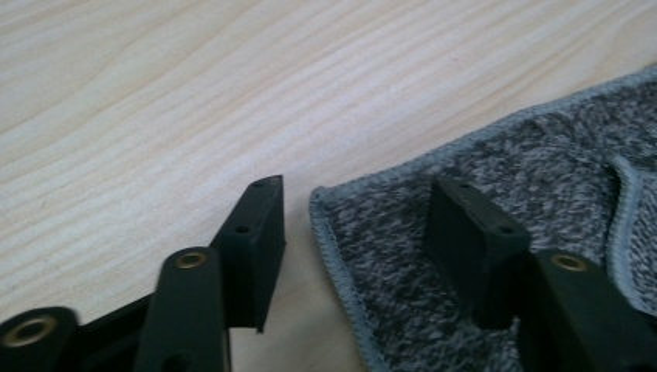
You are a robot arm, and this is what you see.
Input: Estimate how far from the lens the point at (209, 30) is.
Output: I'd estimate 14.2 centimetres.
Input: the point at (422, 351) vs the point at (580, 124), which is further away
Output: The point at (580, 124) is the farther one.
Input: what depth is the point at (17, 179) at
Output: 11.9 centimetres, roughly.
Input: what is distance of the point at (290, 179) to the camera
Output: Close to 11.8 centimetres.
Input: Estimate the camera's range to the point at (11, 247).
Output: 11.1 centimetres from the camera.
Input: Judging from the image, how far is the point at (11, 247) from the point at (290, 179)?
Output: Looks like 9.5 centimetres.
